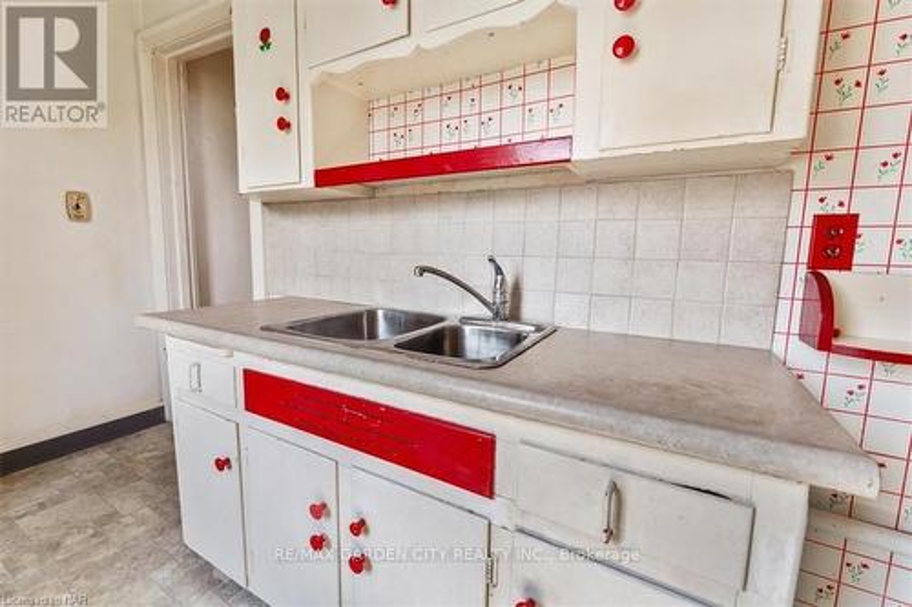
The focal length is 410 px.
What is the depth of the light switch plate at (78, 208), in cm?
203.1
